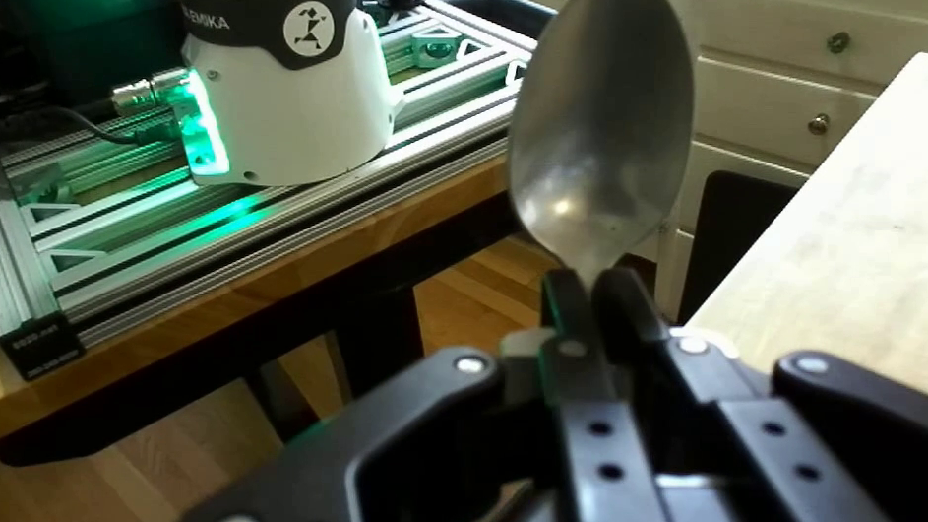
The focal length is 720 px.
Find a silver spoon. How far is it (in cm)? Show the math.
Location: (604, 106)
Opposite edges: (517, 101), (688, 152)
Size in the image = sqrt((688 - 517)^2 + (152 - 101)^2) = 178 px
Physical size: about 4.3 cm
Distance from the camera = focal length * physical size / size in the image = 720 * 4.3 / 178 = 17.4 cm
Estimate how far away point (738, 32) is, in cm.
117.2
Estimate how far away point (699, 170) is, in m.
1.363
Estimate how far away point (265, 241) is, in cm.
51.6
